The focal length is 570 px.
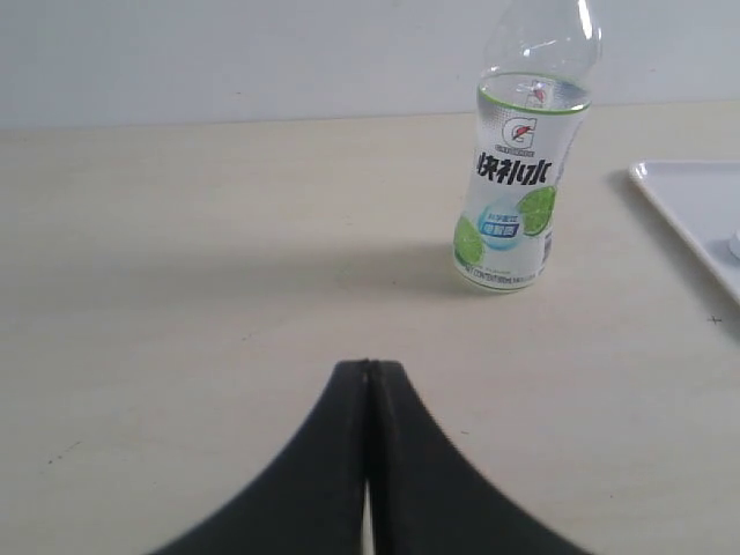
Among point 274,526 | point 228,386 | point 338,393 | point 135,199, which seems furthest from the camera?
point 135,199

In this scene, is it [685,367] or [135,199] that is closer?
[685,367]

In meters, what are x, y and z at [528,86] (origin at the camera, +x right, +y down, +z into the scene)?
(0.094, -0.097, 0.335)

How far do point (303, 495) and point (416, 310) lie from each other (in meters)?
0.328

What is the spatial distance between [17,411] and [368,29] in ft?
1.548

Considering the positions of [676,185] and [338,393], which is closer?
[338,393]

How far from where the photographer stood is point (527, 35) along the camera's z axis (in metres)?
0.330

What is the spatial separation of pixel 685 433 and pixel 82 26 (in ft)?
1.971

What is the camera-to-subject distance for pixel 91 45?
56.8 cm

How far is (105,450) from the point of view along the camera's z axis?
0.299 meters

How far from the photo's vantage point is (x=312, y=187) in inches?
20.74

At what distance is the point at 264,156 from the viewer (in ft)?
1.889

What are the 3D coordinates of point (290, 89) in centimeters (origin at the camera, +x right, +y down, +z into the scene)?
(-8.5, -17.9, 62.8)

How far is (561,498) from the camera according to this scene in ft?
0.930

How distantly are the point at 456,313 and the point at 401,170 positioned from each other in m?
0.211

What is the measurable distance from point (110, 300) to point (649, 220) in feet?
1.432

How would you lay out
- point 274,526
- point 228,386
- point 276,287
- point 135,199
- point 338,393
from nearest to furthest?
point 274,526 → point 338,393 → point 228,386 → point 276,287 → point 135,199

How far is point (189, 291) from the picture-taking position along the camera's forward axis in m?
0.403

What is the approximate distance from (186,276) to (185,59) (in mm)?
284

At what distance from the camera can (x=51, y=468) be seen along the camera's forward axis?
290 millimetres

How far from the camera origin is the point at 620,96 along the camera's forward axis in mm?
704

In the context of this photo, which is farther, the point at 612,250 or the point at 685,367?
the point at 612,250

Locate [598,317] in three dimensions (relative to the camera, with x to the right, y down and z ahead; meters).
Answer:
(0.158, 0.045, 0.393)
